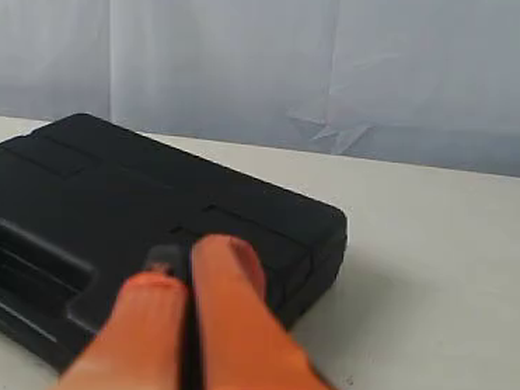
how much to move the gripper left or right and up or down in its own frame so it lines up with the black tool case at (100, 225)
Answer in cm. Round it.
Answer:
Left by 5 cm; down by 14 cm
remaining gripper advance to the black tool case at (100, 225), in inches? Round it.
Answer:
11 in
